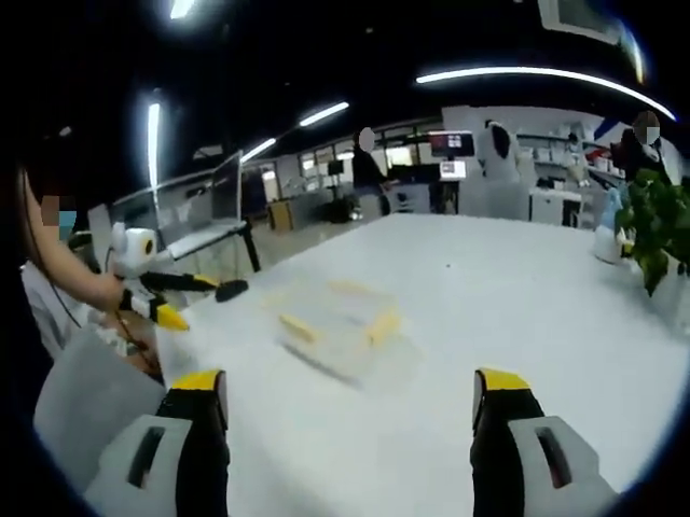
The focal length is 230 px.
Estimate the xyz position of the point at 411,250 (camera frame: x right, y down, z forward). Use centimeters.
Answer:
(18.1, -4.3, 64.4)

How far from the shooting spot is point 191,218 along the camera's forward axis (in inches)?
163.15

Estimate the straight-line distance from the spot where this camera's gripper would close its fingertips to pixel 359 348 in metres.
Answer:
0.191

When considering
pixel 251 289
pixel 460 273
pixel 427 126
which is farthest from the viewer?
pixel 427 126

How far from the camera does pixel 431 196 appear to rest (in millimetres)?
3804

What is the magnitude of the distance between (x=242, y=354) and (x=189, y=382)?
276 mm

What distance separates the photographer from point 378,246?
2.385ft

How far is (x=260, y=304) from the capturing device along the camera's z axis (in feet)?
1.560

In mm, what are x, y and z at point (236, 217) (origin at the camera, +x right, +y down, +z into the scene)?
(-358, -154, 658)

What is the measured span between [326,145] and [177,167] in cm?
358.2

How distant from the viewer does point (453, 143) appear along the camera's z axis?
8.453ft

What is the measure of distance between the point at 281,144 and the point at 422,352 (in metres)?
5.759

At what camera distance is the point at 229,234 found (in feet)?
2.113

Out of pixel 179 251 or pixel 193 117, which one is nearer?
pixel 179 251

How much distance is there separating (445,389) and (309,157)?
5.593m

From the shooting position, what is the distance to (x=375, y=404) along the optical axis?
0.215m

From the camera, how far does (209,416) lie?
0.062 metres

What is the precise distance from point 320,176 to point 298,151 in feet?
2.941

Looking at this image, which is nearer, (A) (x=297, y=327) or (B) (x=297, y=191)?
(A) (x=297, y=327)

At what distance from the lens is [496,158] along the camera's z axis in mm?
1808

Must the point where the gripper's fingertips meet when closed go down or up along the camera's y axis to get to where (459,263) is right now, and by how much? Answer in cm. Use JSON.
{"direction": "up", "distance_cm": 6.0}

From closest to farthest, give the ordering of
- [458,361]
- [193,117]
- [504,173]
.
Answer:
[458,361] → [504,173] → [193,117]

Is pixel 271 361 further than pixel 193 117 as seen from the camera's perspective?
No

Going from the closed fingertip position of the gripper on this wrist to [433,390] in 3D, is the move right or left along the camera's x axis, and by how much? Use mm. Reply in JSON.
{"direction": "right", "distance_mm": 84}

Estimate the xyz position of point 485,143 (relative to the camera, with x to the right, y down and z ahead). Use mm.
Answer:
(1438, -1277, 1834)

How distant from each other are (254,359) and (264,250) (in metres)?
3.598

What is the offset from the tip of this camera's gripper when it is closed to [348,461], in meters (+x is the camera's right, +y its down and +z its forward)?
(-0.011, 0.127, 0.026)
